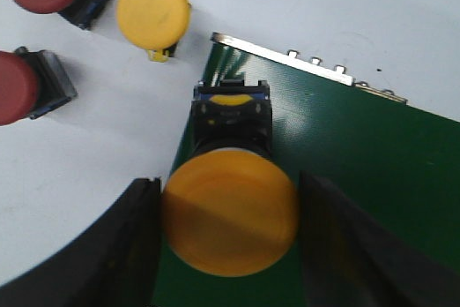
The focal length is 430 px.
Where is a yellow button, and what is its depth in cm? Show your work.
Pixel: (230, 202)
Endpoints: (230, 150), (230, 276)
Size in pixels = 276 - 150 = 126 px
True size ≈ 3.3 cm
Distance from the camera = focal length * true size / size in pixels = 430 * 3.3 / 126 = 11.3 cm
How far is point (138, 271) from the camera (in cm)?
8.6
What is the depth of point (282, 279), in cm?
24.6
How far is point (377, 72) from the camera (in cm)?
31.1
